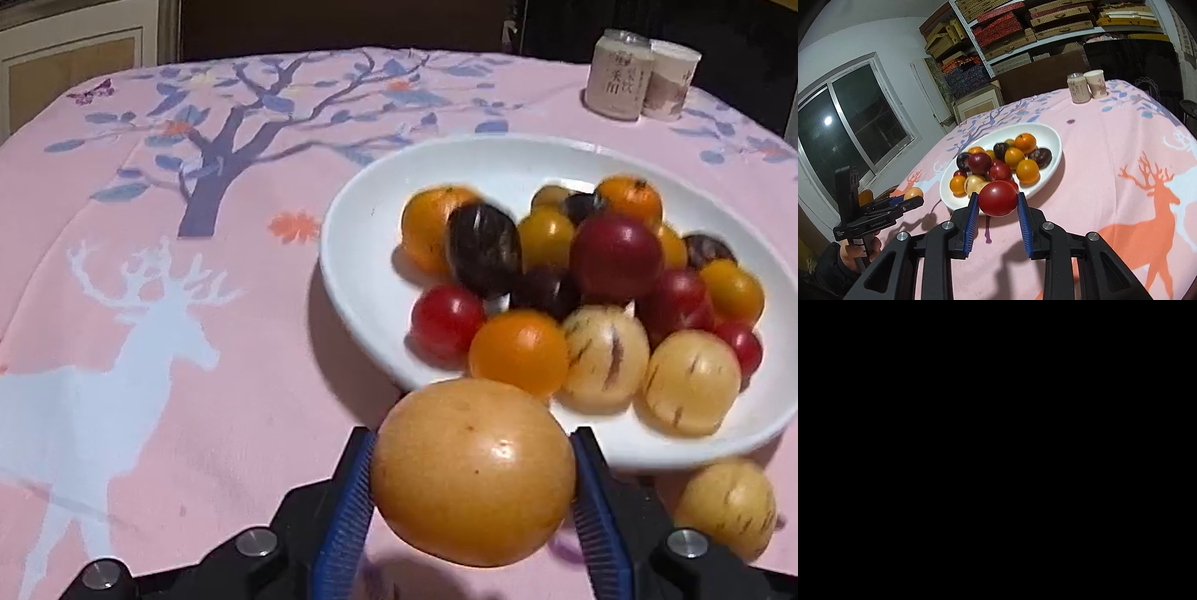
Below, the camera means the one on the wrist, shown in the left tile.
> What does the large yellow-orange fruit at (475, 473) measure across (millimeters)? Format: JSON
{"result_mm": 42}
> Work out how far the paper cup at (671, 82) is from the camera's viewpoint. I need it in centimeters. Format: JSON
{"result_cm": 53.2}
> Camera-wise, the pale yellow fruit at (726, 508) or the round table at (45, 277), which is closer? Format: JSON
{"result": "pale yellow fruit"}
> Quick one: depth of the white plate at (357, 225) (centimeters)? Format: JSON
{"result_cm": 26.5}
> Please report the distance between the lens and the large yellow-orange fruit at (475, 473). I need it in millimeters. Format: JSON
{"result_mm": 98}
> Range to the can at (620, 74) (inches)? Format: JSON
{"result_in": 19.9}
